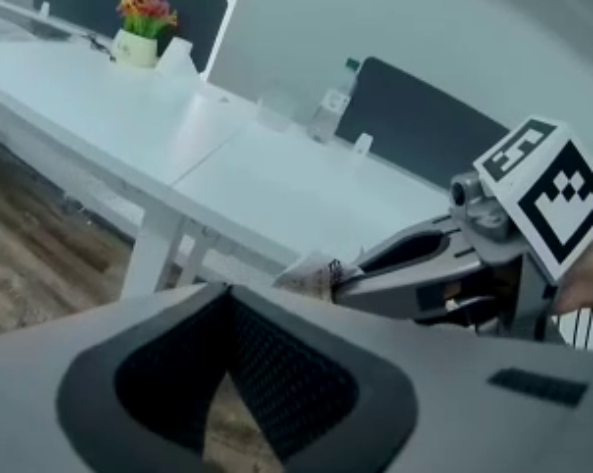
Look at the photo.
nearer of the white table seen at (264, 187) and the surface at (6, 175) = white table seen at (264, 187)
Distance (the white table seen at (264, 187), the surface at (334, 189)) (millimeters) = 156
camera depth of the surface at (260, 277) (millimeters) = 1266
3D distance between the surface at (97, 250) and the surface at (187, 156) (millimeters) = 916
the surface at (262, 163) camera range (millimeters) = 447
